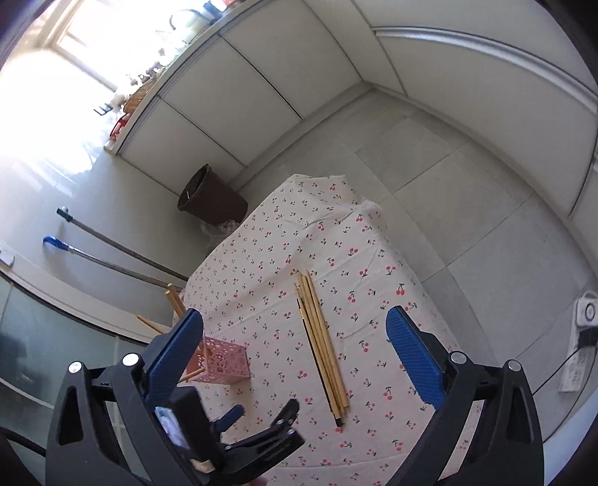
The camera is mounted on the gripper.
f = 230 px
How wide should I open the fingers to get around the brown waste bin? Answer in m. Return JSON.
Answer: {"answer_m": 0.212}
How far apart, point to point, are the brown waste bin seen at (210, 196) and the holder seen at (224, 365)? Answer in m. Return JSON.
Answer: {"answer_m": 0.807}
